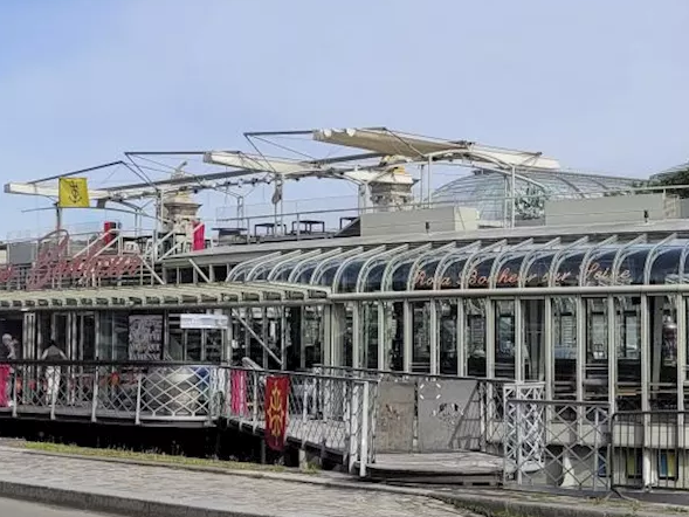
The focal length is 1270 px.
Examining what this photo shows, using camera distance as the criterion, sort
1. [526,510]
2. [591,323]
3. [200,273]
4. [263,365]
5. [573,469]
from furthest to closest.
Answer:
[200,273], [263,365], [591,323], [573,469], [526,510]

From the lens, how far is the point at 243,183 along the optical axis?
140 ft

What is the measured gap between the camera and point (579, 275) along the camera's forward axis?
2325 cm

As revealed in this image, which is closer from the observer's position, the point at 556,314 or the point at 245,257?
the point at 556,314

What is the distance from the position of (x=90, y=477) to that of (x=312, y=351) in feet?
40.8

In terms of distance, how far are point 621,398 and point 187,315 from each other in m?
9.32

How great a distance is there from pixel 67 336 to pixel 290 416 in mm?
13446

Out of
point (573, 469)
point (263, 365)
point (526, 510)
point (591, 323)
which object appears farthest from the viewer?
point (263, 365)

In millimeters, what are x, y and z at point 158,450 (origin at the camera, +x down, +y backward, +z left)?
(3848, -25500, 3724)

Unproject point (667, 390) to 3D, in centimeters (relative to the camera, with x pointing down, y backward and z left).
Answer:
(228, -2216, -560)

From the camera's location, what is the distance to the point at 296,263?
98.2 feet

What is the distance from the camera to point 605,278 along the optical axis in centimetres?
2288

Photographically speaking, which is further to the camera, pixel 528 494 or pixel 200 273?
pixel 200 273

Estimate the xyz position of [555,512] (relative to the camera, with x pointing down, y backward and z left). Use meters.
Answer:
(2.40, -12.05, -1.98)

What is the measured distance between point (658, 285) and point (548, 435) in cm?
571

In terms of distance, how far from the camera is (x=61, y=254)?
37036 mm

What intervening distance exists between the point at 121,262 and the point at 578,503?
23.6 meters

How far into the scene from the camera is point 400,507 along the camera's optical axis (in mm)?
13300

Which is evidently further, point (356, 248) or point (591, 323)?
point (356, 248)

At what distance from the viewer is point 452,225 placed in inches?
1185

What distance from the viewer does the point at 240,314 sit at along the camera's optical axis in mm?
29095

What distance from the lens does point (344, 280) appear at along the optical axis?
89.8 feet

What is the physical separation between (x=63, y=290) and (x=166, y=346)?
13.8 feet
